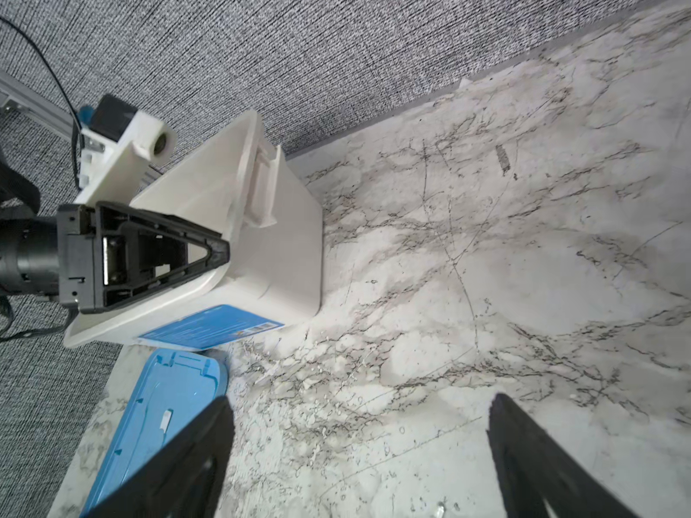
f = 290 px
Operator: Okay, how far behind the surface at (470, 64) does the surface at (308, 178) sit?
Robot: 11.9 centimetres.
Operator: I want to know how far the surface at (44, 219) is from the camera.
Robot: 21.8 centimetres.
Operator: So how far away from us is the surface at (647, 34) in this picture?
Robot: 29.2 centimetres.
